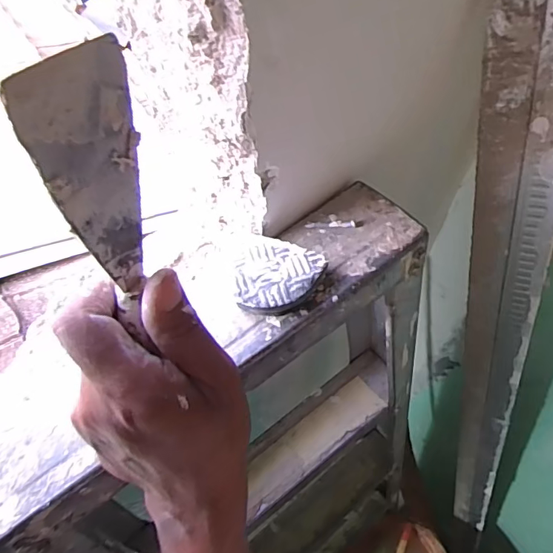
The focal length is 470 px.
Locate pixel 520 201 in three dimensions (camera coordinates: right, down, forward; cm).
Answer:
(21.8, -6.7, 42.3)

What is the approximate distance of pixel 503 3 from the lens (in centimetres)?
31.0

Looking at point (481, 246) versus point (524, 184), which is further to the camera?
point (481, 246)

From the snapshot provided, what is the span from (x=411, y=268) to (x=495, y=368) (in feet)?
1.196

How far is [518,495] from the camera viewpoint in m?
1.137

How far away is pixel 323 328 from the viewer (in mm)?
328

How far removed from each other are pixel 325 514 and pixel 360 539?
45.7 centimetres

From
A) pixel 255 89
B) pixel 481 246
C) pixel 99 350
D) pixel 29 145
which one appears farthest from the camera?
pixel 481 246

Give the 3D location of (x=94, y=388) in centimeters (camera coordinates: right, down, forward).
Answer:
(-8.1, 5.0, 21.1)

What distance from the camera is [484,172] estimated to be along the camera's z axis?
413 mm

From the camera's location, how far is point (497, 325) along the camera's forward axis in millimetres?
571

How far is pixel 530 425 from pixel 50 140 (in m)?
0.931

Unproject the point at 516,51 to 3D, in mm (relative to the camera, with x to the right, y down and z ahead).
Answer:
(166, -156, 327)

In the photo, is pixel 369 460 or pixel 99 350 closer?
pixel 99 350

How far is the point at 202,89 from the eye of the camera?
264 mm

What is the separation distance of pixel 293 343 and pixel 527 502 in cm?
109.2

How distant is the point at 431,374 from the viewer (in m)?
1.050

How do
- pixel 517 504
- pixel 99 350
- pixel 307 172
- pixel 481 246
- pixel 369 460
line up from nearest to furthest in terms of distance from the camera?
1. pixel 99 350
2. pixel 307 172
3. pixel 481 246
4. pixel 369 460
5. pixel 517 504

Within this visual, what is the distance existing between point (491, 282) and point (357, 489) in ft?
1.683

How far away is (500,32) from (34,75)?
1.018 ft

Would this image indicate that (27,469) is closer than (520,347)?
Yes

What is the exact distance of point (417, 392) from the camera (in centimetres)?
115.6

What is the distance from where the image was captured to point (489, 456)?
2.815ft
